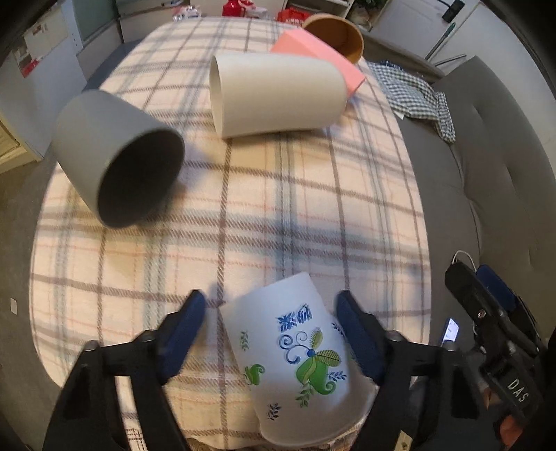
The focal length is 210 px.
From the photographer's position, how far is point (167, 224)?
0.141m

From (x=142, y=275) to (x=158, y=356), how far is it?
80 mm

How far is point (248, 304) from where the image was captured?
0.302ft

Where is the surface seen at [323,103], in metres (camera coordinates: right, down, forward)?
(0.041, -0.102, 0.137)

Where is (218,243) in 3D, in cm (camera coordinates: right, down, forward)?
(-3.6, 0.4, 14.5)

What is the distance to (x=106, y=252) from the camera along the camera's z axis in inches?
4.92

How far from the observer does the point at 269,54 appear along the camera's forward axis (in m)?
0.113

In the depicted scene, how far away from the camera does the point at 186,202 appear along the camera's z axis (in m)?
0.147

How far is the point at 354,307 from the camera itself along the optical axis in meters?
0.095

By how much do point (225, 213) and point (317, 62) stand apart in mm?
141

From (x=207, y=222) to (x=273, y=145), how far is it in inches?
3.46

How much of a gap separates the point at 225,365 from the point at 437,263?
568 millimetres

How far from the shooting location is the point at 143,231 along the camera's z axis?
0.136 meters

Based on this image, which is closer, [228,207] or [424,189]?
[228,207]

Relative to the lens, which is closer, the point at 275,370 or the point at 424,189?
the point at 275,370

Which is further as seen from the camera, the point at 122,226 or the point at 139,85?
the point at 139,85

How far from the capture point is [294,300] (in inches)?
3.62

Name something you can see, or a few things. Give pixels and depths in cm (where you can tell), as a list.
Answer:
- brown cup [337, 31]
- grey cup [114, 160]
- pink faceted cup [319, 52]
- plaid-covered table [285, 215]: 16.0 cm
- cream cup [278, 94]: 12.1 cm
